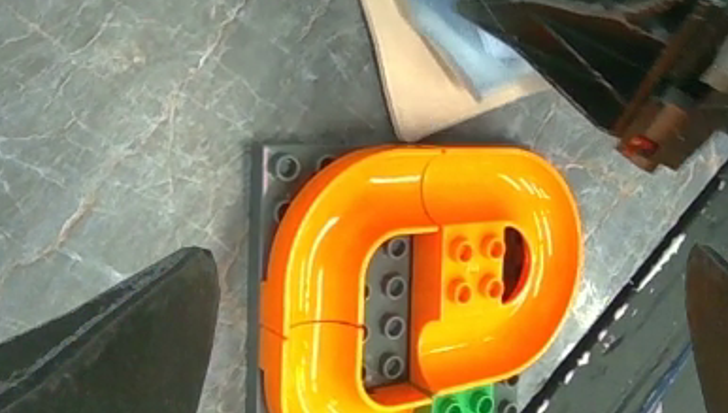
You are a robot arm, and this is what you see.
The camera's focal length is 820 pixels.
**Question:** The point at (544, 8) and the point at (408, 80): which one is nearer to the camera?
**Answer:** The point at (544, 8)

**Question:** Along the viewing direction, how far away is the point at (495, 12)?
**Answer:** 29.5 cm

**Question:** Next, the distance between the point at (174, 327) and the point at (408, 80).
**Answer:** 21.0 cm

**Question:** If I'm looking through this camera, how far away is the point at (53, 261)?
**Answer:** 26.8 cm

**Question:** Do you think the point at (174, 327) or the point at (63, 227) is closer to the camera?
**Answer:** The point at (174, 327)

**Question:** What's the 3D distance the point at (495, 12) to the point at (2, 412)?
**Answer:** 24.5 cm

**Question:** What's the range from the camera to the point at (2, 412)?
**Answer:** 8.4 cm

